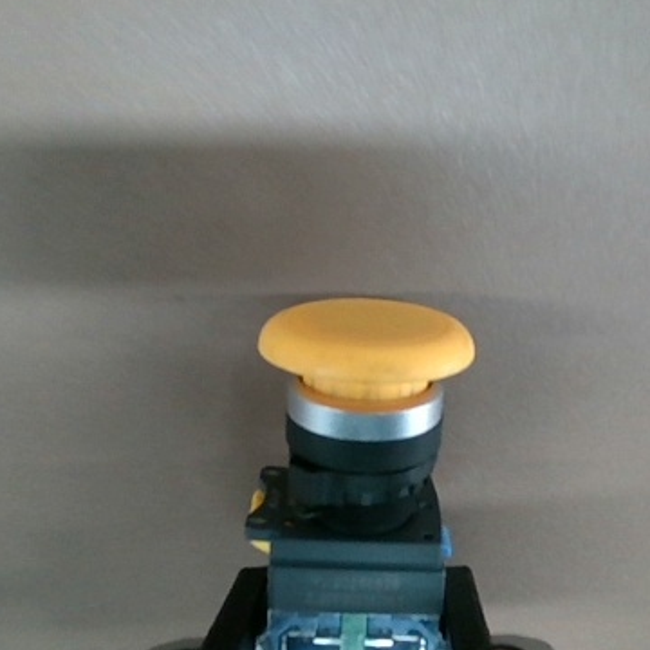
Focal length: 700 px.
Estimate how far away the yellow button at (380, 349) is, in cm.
13.7
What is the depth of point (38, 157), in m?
0.144
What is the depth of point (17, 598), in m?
0.170
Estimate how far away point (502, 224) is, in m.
0.160
